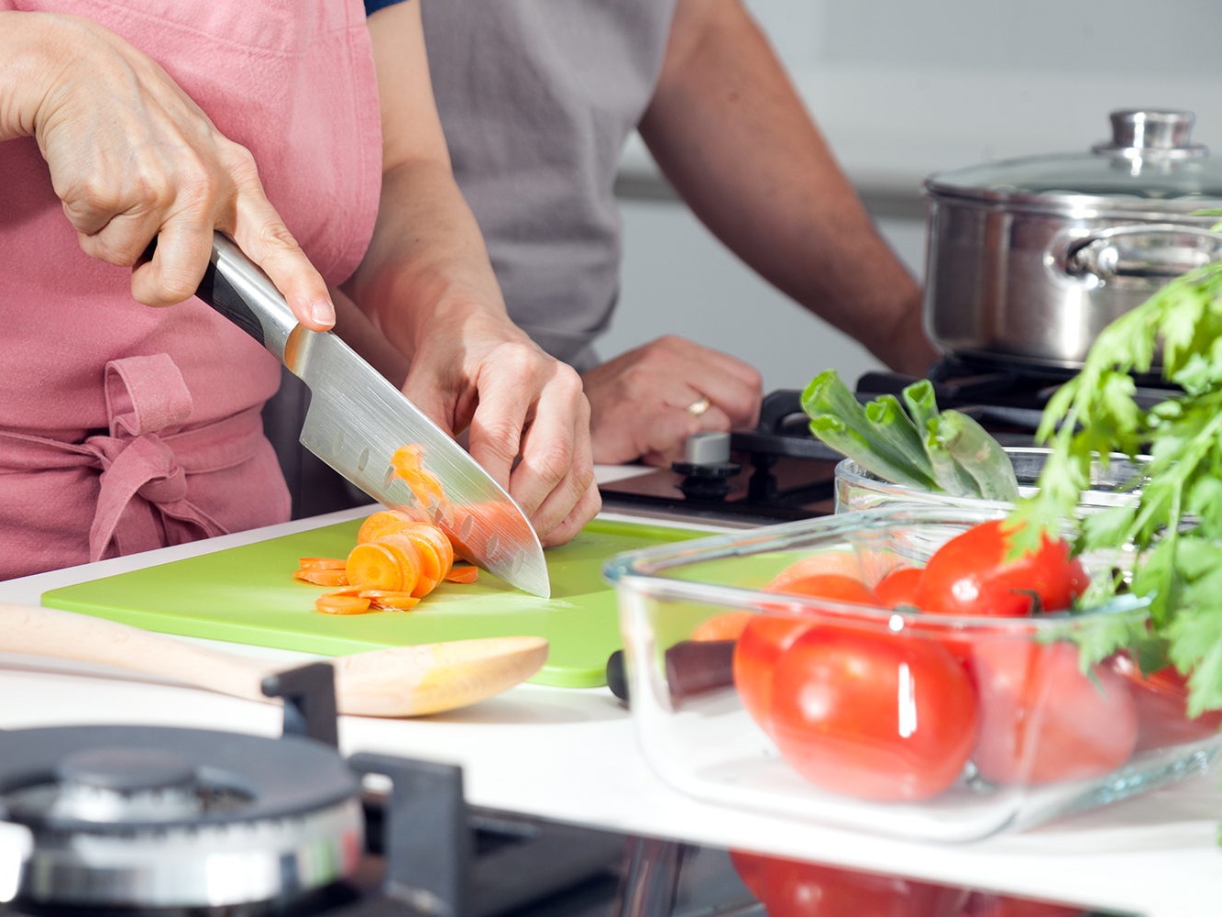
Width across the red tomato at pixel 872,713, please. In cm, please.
8.3 cm

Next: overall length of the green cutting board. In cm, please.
37.1 cm

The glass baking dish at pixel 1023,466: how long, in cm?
16.1 cm

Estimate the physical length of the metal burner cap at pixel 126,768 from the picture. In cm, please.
4.8 cm

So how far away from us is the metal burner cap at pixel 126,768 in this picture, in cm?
81.2 cm

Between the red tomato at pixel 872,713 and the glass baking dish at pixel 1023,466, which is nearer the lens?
the red tomato

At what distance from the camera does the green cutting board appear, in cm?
128.8 cm

